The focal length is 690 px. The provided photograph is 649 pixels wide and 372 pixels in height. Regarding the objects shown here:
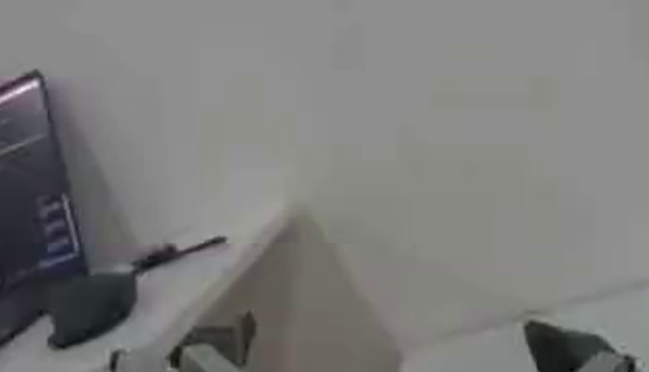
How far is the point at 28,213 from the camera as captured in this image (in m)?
0.81

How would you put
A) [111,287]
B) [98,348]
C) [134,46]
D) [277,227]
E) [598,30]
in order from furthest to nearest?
[134,46], [277,227], [598,30], [111,287], [98,348]

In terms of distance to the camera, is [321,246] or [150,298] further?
[321,246]

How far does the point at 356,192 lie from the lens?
29.74 inches

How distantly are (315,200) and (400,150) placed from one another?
11.5 cm

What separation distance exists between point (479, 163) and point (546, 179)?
6.9 centimetres

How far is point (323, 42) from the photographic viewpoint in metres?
0.71

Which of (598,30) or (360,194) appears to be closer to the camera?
(598,30)

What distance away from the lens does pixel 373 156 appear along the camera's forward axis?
73.7 centimetres

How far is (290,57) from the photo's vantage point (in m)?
0.73

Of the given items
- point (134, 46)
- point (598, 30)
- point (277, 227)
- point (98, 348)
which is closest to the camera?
point (98, 348)

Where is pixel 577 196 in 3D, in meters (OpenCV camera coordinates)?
(0.258, 0.011, 0.688)

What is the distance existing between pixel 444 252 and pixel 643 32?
0.990 feet

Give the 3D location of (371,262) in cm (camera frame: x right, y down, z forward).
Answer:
(5.4, 8.6, 77.7)

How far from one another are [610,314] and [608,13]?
295mm

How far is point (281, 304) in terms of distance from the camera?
2.703ft

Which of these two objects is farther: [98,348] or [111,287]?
[111,287]

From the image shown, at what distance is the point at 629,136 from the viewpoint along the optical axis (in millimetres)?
655

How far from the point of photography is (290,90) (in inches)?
29.10

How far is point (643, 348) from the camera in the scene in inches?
23.45

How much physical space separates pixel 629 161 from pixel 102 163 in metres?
0.59

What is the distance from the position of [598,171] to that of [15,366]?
0.55 metres

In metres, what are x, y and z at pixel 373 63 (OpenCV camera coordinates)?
(0.051, -0.127, 0.705)
